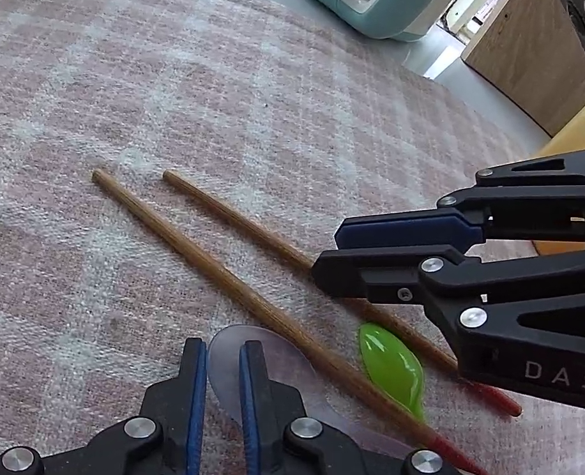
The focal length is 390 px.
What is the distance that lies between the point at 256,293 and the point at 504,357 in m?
0.09

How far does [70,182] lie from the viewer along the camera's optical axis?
0.13 m

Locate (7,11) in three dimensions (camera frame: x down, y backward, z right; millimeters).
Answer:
(-132, -150, -151)

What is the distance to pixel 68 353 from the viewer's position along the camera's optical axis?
0.338 ft

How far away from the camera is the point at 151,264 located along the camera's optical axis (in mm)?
130

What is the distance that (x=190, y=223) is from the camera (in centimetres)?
14.5

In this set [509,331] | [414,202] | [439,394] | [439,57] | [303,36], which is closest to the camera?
[509,331]

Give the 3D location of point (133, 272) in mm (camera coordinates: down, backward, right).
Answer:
(12, -125, -53)

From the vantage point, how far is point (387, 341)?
0.16 m

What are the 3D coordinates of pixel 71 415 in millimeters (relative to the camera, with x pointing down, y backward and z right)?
(54, -95, -64)

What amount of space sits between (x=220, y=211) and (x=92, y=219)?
4.9 centimetres

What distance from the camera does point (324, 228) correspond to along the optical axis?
0.17 metres

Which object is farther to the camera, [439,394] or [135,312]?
[439,394]

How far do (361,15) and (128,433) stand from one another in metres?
0.30

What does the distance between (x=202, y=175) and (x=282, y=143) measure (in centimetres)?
4.8

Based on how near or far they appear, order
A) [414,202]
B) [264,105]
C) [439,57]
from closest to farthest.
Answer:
1. [264,105]
2. [414,202]
3. [439,57]

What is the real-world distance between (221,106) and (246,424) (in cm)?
14.5

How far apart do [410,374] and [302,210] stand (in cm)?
8.5

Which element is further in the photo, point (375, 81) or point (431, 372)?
point (375, 81)

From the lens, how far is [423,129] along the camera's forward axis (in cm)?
26.1

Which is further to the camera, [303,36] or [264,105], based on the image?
[303,36]

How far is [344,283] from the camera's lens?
0.473 ft

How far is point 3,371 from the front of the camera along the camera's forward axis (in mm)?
90
